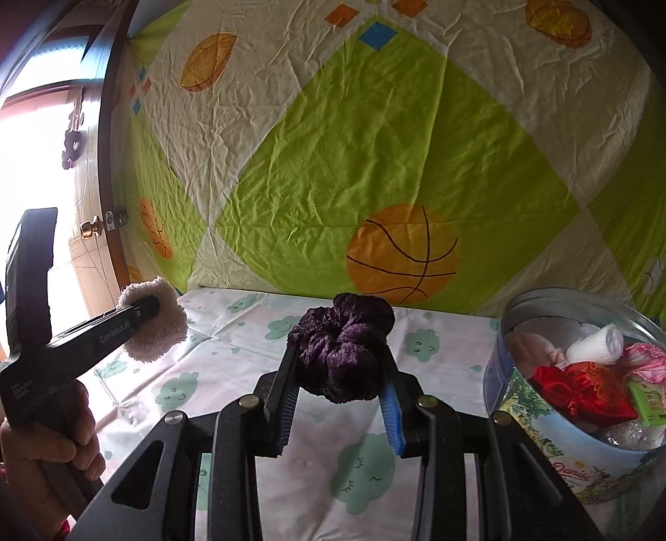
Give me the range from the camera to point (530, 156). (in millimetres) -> 196 millimetres
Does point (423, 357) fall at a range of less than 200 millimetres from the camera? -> no
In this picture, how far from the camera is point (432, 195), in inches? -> 10.2 inches
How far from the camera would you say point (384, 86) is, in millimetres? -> 222 millimetres
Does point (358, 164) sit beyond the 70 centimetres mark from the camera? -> no
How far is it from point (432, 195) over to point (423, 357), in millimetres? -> 182 millimetres
